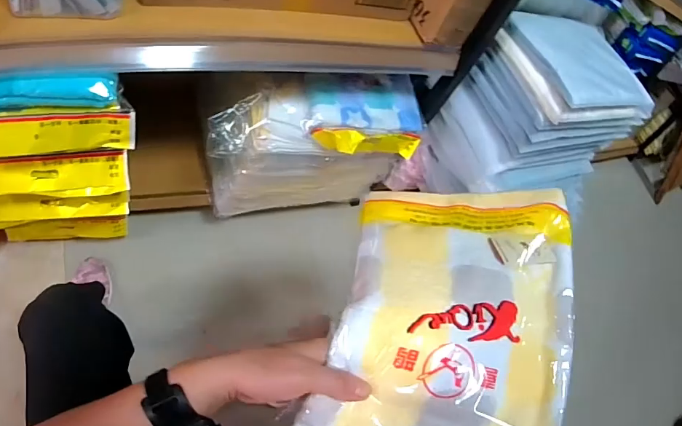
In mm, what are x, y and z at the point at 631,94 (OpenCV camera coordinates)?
(658, -218, 814)

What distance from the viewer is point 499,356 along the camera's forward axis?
344 millimetres

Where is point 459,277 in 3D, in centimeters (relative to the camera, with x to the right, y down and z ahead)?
(10.8, 5.9, 39.2)

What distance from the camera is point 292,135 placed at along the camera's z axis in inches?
31.20

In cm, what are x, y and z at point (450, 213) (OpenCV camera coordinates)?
(12.0, 0.2, 47.8)

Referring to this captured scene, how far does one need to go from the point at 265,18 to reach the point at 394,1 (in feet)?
0.771

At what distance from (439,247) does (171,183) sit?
2.394 feet

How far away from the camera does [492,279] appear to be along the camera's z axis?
39.7 centimetres

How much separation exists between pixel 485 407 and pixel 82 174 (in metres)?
0.645

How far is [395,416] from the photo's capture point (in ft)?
1.077

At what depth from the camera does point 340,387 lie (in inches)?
12.90

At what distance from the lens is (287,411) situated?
34.5 cm

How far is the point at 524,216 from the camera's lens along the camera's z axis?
458 mm

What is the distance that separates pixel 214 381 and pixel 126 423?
0.076 metres

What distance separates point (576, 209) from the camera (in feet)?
3.703

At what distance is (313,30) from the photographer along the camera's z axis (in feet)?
2.332

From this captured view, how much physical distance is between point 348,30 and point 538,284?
0.540 metres
